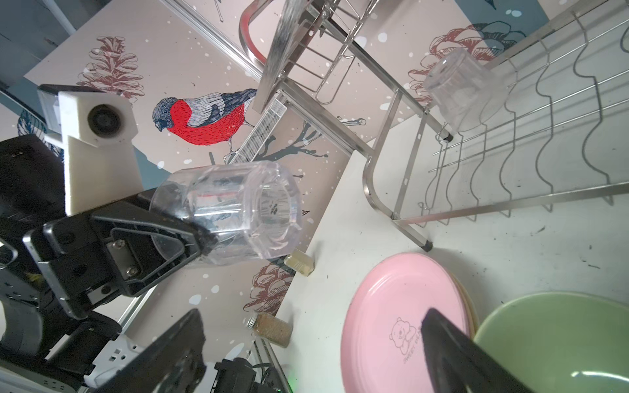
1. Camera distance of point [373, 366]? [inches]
11.8 inches.
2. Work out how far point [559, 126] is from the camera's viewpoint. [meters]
0.286 meters.
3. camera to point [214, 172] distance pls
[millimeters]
165 millimeters.
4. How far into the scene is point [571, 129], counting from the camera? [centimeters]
27.3 centimeters.
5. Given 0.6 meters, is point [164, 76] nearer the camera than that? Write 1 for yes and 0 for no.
0
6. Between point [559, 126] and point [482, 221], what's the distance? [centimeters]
14.7 centimeters.
